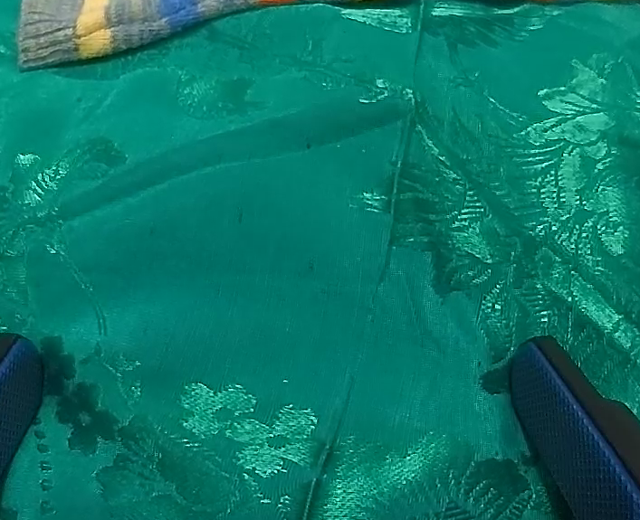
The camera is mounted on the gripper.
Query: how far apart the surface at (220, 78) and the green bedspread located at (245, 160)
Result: Going straight from the surface at (220, 78) to the green bedspread located at (245, 160) covers 3.0 cm.
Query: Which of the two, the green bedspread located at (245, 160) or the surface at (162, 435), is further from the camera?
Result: In this photo, of the green bedspread located at (245, 160) and the surface at (162, 435), the more distant one is the green bedspread located at (245, 160).
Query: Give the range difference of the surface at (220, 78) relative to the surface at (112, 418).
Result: Relative to the camera, the surface at (220, 78) is deeper than the surface at (112, 418) by 4.5 cm.
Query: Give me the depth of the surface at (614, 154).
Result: From the viewpoint of this photo, the surface at (614, 154) is 12.6 cm away.
